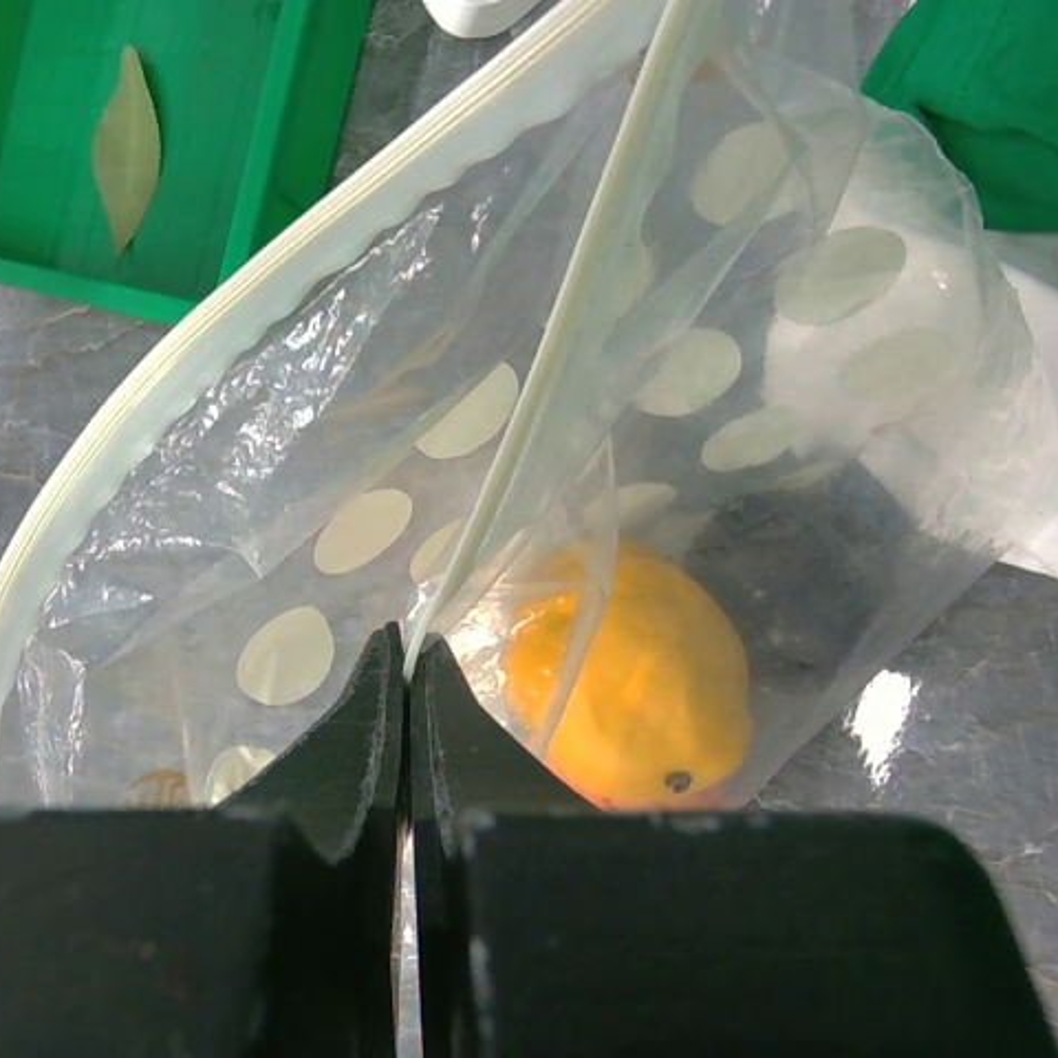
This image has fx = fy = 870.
What size is the leaf along its longest edge? Report lengths in centimeters. A rough figure will do. Tell me briefly.
Approximately 10 centimeters.
What's the camera depth reading for the leaf? Report lengths in centimeters. A rough figure will do. Tell me briefly.
I'd say 43 centimeters.
